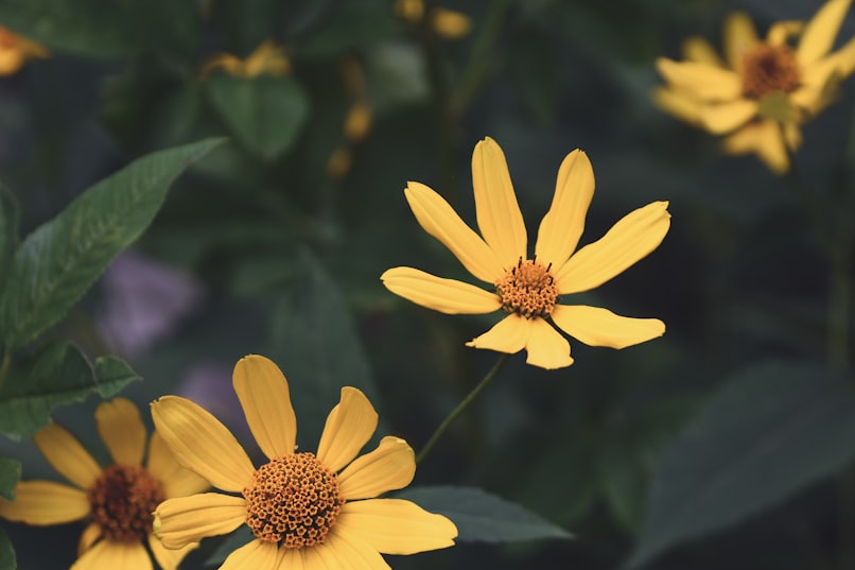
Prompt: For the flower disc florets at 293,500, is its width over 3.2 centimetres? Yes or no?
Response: No

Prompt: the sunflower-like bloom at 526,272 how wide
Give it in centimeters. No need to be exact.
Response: 5 centimetres

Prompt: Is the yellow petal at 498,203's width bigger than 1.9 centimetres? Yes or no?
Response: No

